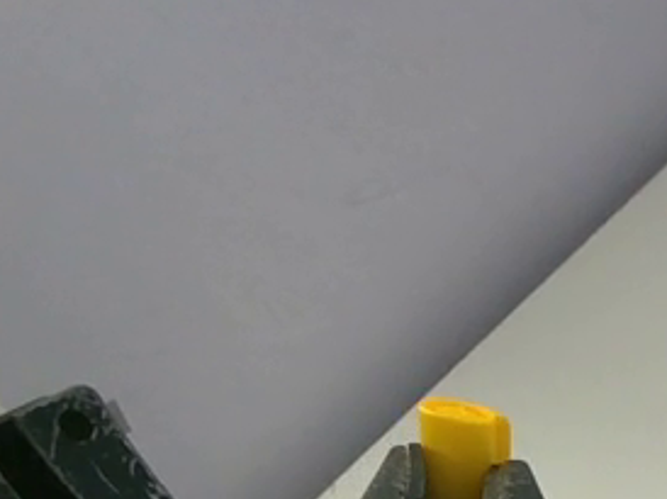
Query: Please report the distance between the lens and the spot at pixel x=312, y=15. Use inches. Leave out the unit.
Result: 29.5
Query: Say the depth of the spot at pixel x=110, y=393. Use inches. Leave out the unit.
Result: 29.3
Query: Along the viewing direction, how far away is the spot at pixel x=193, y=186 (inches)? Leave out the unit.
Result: 29.2
